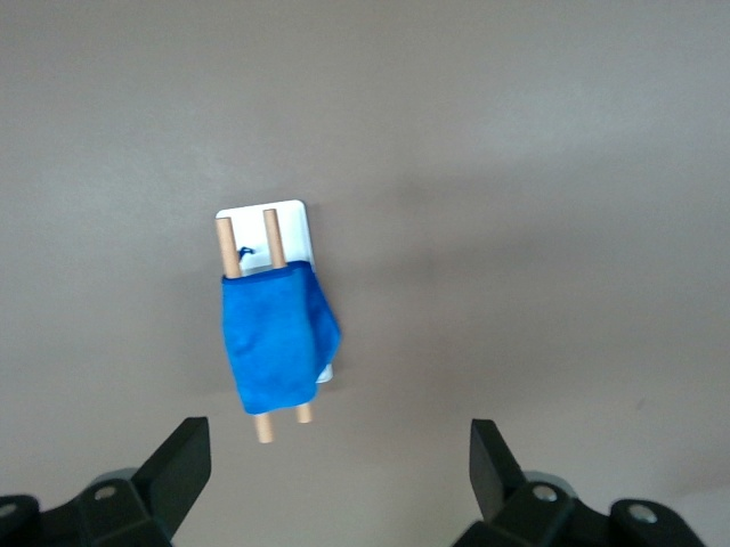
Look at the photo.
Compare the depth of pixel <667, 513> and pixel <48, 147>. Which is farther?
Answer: pixel <48, 147>
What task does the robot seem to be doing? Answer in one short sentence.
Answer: It seems to be hanging a blue cloth on wooden rods or taking it off.
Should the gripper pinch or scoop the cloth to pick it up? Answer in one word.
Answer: Pinch
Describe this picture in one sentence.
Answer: A blue cloth is draped over two wooden rods above a white rounded piece on a plain grey surface, with black gripper fingers at the bottom edge.
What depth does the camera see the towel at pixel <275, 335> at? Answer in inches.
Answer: 17.6 inches
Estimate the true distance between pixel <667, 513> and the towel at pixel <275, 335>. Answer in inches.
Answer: 15.2 inches
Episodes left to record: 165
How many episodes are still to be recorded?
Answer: 165 episodes
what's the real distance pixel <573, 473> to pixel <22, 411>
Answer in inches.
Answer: 30.6 inches
